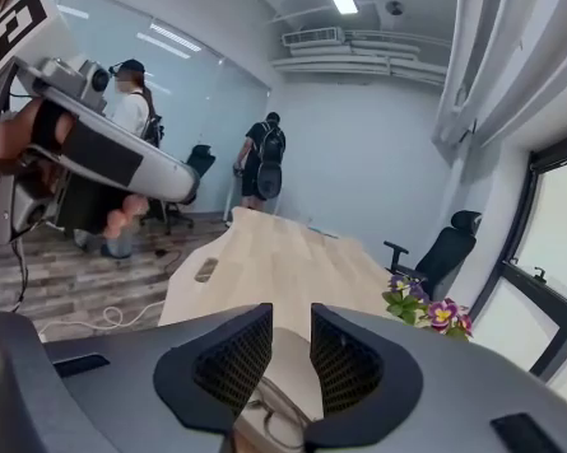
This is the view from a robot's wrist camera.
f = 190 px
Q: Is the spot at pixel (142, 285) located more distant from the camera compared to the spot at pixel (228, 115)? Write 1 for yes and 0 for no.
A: 0
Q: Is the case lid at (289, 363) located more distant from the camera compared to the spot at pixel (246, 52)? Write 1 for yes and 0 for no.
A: 0
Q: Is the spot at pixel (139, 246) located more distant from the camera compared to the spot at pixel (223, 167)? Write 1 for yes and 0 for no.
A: 0
